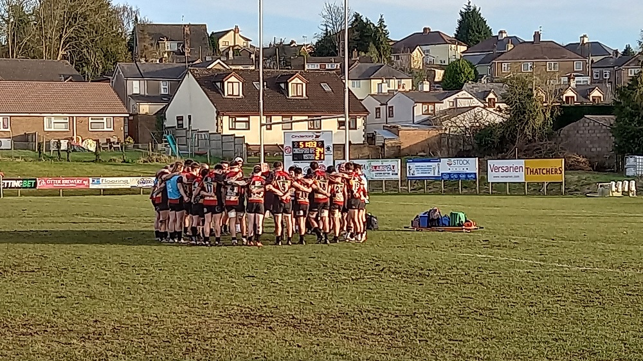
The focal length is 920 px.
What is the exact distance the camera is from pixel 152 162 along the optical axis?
50656 millimetres

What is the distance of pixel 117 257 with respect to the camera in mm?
16891

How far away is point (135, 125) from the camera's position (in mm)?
73188

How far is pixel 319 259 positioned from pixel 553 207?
57.4 ft

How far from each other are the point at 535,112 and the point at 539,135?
1412 millimetres

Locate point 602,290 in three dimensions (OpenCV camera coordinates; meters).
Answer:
(3.96, 1.54, 13.00)

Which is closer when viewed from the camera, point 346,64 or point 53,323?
point 53,323

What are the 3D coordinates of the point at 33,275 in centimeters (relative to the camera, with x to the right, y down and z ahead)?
(-451, 149, 1445)

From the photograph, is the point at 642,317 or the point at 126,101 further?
the point at 126,101

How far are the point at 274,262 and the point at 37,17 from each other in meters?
66.4

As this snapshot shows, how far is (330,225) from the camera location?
1981cm

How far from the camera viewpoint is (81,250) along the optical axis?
59.1 feet

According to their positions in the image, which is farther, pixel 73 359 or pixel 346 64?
pixel 346 64

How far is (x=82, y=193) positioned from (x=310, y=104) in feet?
91.7

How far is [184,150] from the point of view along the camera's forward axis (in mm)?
62531

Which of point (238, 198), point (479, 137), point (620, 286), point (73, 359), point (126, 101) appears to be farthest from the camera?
point (126, 101)

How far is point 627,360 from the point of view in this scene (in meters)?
8.74

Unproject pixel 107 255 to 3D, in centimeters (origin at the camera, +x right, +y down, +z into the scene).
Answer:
(-396, 140, 1706)

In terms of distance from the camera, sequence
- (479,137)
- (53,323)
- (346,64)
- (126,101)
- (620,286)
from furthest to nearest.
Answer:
(126,101), (479,137), (346,64), (620,286), (53,323)

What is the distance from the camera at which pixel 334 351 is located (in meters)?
9.23

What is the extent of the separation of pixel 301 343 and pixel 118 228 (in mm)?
14145

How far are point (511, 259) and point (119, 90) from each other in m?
65.9

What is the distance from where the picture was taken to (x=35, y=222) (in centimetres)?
2444
